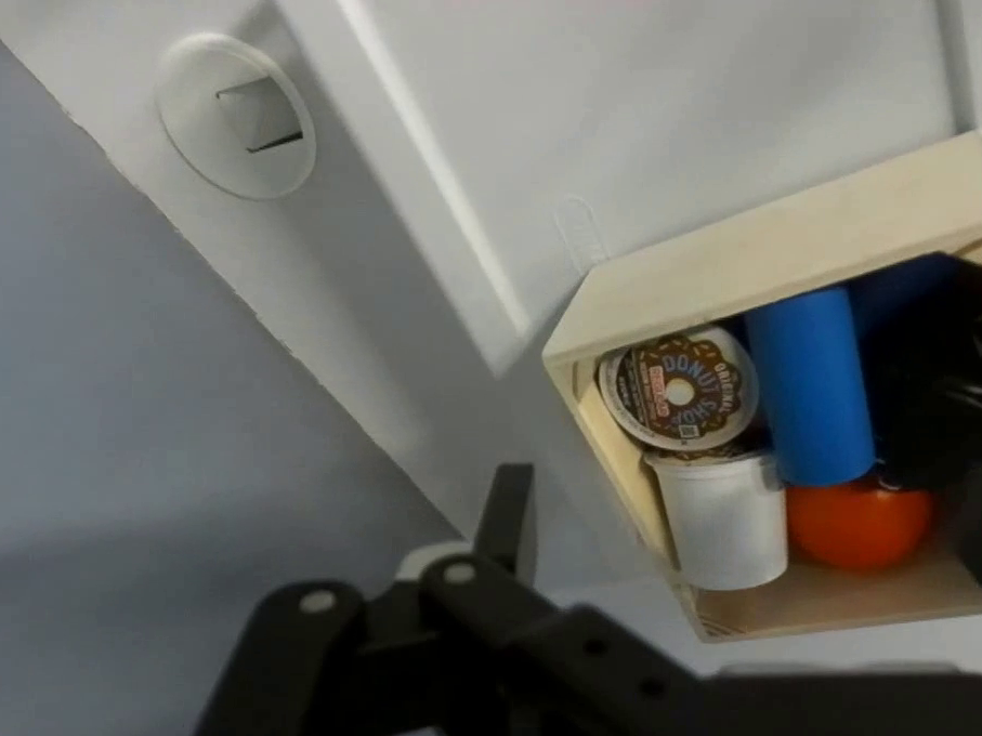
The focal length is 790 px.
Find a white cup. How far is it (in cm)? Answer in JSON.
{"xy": [724, 525], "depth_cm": 25.2}
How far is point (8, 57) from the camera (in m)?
0.371
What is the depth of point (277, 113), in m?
0.376
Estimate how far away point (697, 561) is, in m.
0.260
